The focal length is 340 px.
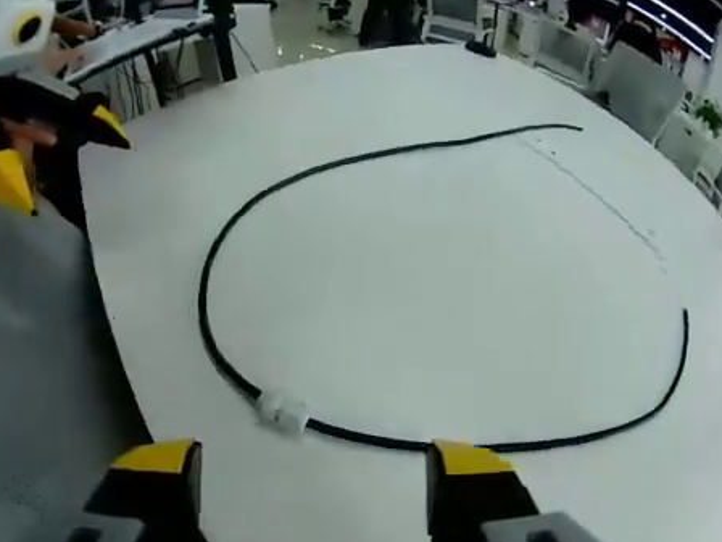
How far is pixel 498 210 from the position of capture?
13.36 inches

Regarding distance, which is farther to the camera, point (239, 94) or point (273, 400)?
point (239, 94)

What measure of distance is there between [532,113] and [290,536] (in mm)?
713

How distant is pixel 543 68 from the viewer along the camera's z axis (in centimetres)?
182.2

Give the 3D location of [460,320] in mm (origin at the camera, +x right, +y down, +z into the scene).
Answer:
(77, 36, 251)

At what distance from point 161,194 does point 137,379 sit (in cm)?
22.0

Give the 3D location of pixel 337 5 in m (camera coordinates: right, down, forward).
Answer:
(-0.157, -3.340, 3.299)

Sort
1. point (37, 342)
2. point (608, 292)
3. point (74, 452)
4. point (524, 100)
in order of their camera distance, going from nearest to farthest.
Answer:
point (74, 452), point (37, 342), point (608, 292), point (524, 100)

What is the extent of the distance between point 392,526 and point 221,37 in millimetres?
811

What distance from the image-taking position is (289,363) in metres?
0.22

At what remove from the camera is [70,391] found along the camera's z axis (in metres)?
0.17

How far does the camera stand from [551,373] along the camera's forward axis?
0.23 meters

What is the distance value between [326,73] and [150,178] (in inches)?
15.78

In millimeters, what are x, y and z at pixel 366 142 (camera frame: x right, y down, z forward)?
(10, -159, 402)

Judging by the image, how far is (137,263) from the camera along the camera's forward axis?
0.860 feet

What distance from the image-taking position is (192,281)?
0.26 meters

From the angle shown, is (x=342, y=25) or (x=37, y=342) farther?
(x=342, y=25)

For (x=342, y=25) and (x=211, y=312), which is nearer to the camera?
(x=211, y=312)

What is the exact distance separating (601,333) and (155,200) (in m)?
0.47

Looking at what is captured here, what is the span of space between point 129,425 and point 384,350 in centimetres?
20.6

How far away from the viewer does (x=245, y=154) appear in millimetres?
378

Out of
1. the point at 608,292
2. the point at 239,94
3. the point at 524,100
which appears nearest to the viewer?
the point at 608,292

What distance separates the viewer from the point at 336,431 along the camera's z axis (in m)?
0.19
